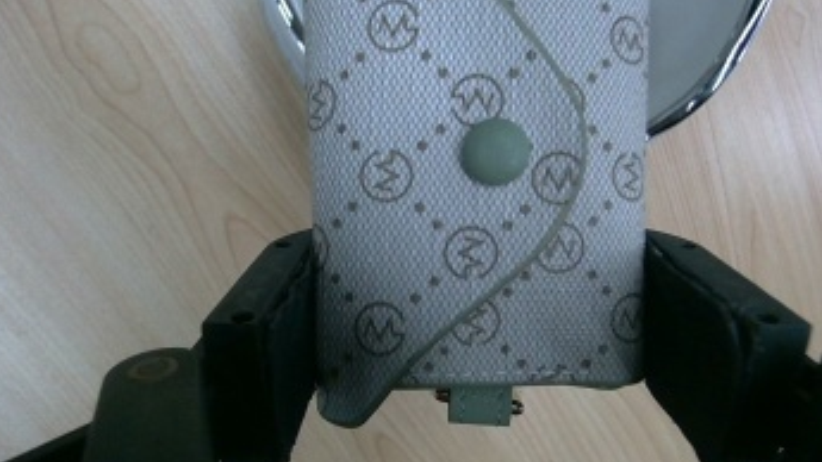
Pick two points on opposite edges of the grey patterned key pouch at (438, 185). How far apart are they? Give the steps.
Actual span ≈ 5.2 cm
Edge pixels: (315, 185), (642, 185)
Apparent span = 642 - 315 = 327 px
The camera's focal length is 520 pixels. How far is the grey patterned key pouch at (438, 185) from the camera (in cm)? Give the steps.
Distance = focal length * actual span / apparent span = 520 * 5.2 / 327 = 8.3 cm
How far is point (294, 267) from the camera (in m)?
0.08
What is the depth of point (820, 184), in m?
0.29
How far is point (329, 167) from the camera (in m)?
0.08
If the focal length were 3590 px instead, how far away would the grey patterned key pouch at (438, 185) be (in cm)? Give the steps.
Distance = focal length * actual span / apparent span = 3590 * 5.2 / 327 = 57.1 cm
